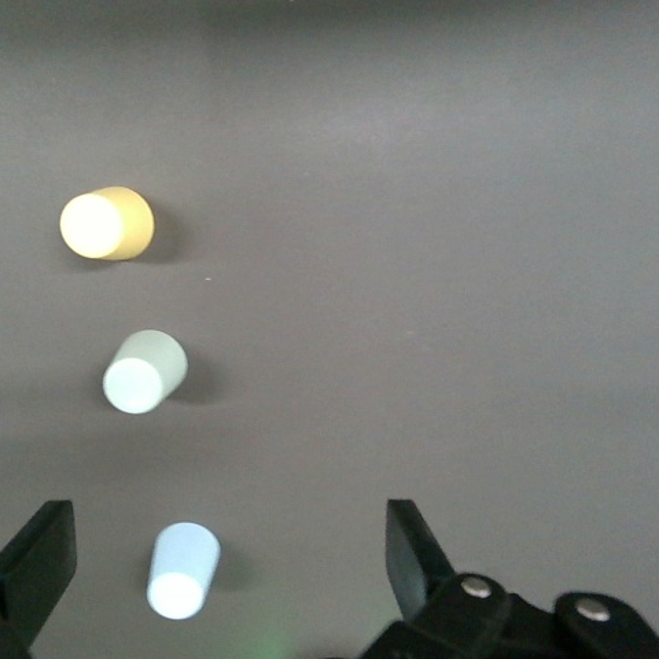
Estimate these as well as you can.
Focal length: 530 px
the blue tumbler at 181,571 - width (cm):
7.0
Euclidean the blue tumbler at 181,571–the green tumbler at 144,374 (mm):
223
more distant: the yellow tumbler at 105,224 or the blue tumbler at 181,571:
blue tumbler
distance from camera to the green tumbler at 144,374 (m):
0.500
